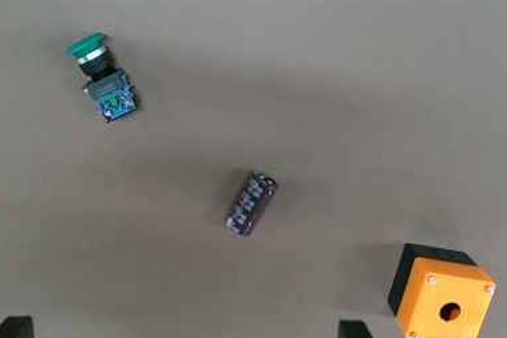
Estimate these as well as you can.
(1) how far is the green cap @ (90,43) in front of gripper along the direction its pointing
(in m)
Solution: 0.322 metres
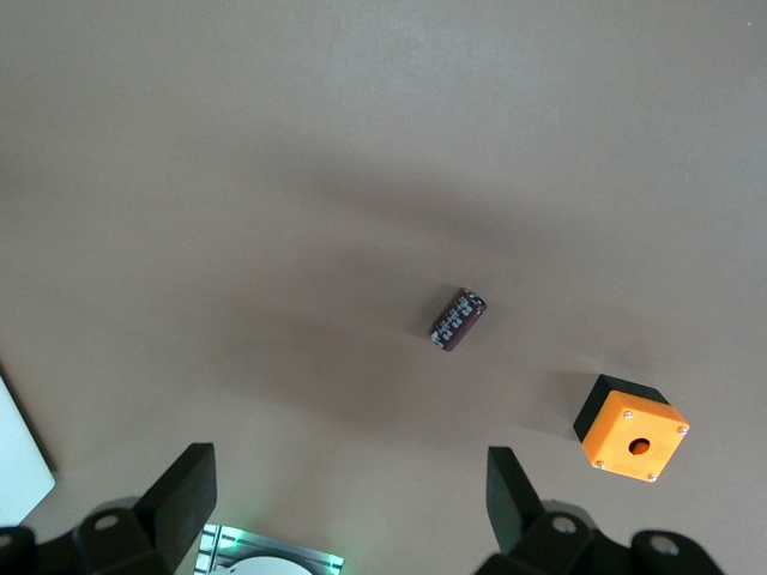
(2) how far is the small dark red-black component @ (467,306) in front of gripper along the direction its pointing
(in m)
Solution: 0.299 metres
